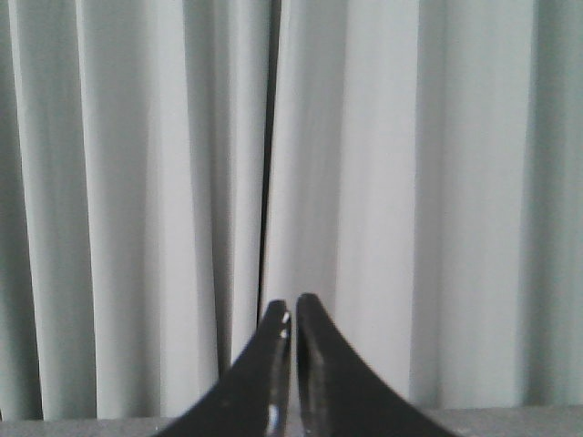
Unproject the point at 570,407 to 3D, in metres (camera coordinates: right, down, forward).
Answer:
(0.425, 0.300, 0.679)

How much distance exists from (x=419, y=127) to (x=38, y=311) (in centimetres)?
62.0

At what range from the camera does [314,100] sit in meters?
0.658

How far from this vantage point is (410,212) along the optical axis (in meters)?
0.652

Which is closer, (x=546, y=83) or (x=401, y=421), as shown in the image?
(x=401, y=421)

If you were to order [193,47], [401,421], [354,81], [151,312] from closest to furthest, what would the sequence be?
[401,421], [193,47], [354,81], [151,312]

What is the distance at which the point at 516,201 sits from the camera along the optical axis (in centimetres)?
65.7

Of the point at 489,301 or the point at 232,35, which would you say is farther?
the point at 489,301

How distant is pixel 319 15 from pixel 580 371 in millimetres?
663

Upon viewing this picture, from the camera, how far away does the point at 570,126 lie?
0.652 m

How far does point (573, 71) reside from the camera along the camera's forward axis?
63.6 cm

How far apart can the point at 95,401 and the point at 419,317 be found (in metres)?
0.541

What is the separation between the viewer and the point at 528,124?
637 millimetres

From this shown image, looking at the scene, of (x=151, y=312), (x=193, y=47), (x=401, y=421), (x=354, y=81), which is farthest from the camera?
(x=151, y=312)

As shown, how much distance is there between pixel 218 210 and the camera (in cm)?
70.3

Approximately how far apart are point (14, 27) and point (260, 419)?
71.4cm

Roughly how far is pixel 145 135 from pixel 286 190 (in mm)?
229

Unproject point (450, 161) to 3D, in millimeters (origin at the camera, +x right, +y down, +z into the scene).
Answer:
(247, -71, 689)

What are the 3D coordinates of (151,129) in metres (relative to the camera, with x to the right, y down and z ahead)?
(-0.203, -0.116, 0.668)

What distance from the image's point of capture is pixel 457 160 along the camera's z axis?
68.6cm

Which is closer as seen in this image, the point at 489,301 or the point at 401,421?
the point at 401,421

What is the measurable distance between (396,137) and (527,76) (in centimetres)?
19.3

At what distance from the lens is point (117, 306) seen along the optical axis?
2.207ft
